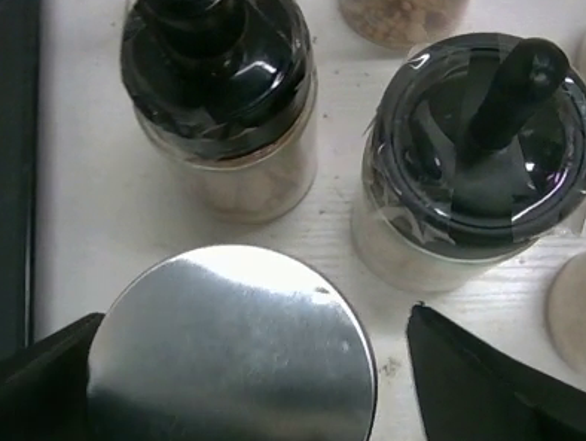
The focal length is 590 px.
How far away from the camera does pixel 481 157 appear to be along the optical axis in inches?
6.20

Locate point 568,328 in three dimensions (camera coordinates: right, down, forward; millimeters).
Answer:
(113, 44, 238)

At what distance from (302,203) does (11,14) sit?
183 mm

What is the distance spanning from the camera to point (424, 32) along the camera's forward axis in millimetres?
276

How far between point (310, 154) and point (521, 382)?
153 millimetres

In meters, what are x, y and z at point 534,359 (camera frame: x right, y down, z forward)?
(0.104, 0.060, 0.251)

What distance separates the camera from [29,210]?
0.255 meters

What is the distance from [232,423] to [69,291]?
18.8cm

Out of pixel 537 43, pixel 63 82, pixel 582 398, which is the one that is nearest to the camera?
pixel 582 398

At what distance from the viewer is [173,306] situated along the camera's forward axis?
111mm

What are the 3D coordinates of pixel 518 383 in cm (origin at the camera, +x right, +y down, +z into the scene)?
(3.6, 2.6, 9.3)

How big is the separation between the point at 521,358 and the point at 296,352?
0.177m

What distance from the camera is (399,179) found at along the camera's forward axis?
162 mm

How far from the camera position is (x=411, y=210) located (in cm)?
16.0

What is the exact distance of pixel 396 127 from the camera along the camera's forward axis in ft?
0.540

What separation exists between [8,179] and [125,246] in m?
0.070

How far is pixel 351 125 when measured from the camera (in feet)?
0.921

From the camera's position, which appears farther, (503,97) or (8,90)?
(8,90)

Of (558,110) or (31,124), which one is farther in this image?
(31,124)

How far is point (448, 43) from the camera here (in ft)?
0.556

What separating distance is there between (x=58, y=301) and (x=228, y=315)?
0.184 meters

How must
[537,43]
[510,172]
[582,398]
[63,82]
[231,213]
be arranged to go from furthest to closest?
[63,82] → [231,213] → [510,172] → [537,43] → [582,398]
